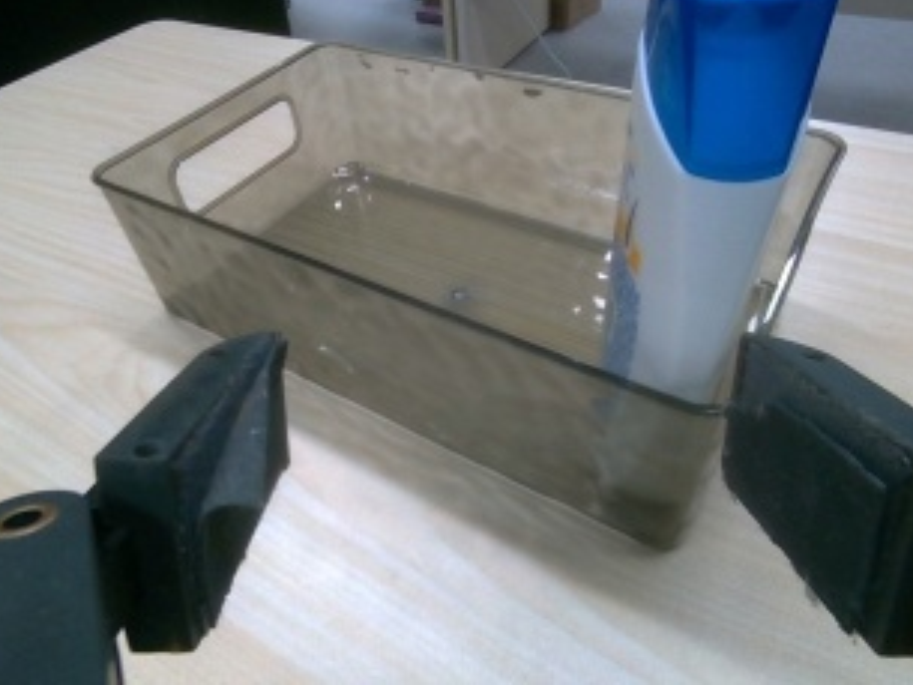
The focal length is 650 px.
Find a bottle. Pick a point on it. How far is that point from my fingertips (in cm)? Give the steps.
Where the fingertips would meet: at (496, 363), depth ≈ 11.2 cm
Bottle: at (728, 49), depth ≈ 11.7 cm
Forward = object depth - fingertip depth = 11.7 - 11.2 = 0.5 cm
Right of the fingertips ≈ 4.3 cm
Down from the fingertips ≈ -5.7 cm
Total distance = √(forward² + right² + down²) = √(0.5² + 4.3² + (-5.7)²) = 7.2 cm
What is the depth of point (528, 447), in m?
0.213
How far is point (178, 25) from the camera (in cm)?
61.9
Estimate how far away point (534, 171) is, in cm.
33.5
